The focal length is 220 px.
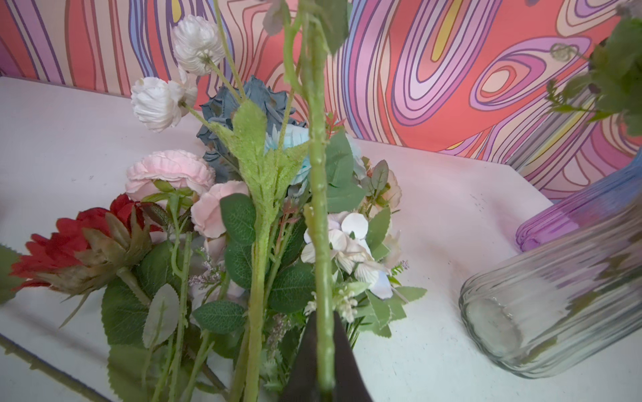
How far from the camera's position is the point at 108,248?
0.157 m

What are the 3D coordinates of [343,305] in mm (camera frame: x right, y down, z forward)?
(13, 64, 142)

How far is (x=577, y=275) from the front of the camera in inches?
7.64

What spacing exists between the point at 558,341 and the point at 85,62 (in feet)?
2.311

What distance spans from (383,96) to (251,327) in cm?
50.4

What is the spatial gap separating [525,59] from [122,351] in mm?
819

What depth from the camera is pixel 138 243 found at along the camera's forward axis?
0.178 metres

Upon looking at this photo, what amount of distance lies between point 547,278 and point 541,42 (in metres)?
0.566

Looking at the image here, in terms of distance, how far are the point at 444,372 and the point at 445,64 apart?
0.533m

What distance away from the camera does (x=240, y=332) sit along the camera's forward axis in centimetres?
16.0

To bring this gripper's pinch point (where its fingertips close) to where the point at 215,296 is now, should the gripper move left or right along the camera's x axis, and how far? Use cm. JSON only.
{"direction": "left", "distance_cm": 8.3}

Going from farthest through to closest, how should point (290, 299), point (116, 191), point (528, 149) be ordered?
point (528, 149) → point (116, 191) → point (290, 299)

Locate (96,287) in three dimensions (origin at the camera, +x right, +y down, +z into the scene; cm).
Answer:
(-17.2, 6.3, 17.0)

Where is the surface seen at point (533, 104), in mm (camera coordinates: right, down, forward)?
(570, -237, 607)

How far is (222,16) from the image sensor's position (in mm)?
364

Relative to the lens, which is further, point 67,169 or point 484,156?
point 484,156

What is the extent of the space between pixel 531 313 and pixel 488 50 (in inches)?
20.33

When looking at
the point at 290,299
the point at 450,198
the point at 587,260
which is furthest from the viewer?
the point at 450,198

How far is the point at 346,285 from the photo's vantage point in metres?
0.147

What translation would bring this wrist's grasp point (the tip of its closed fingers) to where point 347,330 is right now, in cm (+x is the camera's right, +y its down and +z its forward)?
(2.0, 4.7, 8.2)

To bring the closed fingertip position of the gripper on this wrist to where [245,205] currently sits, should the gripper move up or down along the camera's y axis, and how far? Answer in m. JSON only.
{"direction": "up", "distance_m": 0.046}

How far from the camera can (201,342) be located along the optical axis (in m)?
0.166

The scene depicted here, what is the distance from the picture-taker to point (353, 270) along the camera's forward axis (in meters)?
0.156

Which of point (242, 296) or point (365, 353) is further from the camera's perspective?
point (365, 353)

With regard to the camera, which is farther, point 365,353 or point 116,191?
point 116,191

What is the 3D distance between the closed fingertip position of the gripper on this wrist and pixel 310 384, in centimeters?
3.4

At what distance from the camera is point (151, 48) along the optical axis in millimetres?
370
